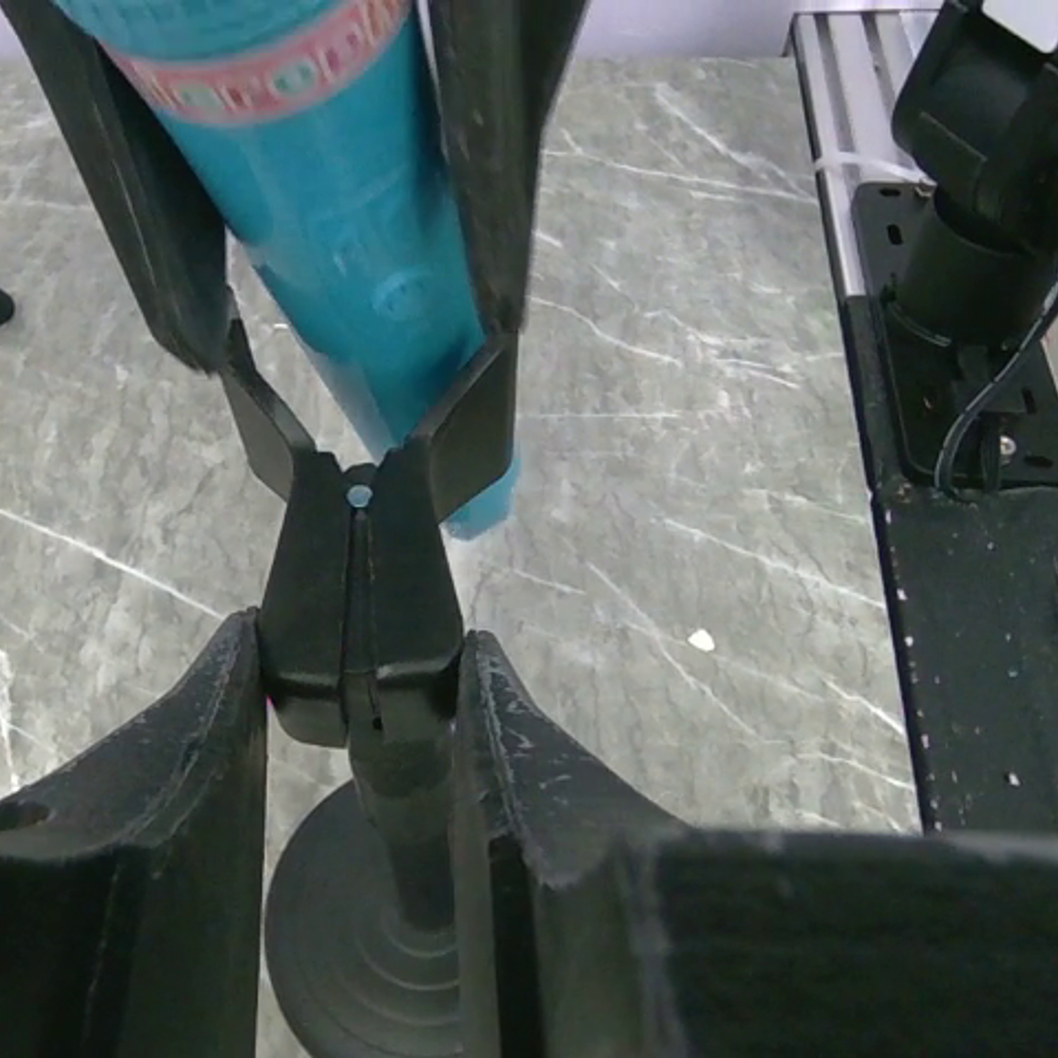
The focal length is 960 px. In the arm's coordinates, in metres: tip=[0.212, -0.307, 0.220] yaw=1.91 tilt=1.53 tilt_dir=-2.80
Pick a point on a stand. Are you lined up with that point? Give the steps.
Stand: pixel (360, 598)
Where the gripper would land if lowered vertically: (375, 646)
Offset right in the picture ≈ -0.001 m
Offset up in the picture ≈ 0.000 m
Picture right, in the arm's axes = (cos(yaw), sin(yaw)) = (cos(1.91), sin(1.91)) = (-0.333, 0.943)
Picture up, in the arm's axes = (-sin(yaw), cos(yaw)) = (-0.943, -0.333)
Move = offset right × picture right + offset up × picture up = -0.001 × (-0.333, 0.943) + 0.000 × (-0.943, -0.333) = (0.000, -0.001) m
Goal = tip + move = (0.212, -0.307) + (0.000, -0.001) = (0.212, -0.308) m
Distance to move = √(0.000² + (-0.001)²) = 0.001 m
Lined up (within 0.02 m)? 0.001 < 0.02, so yes
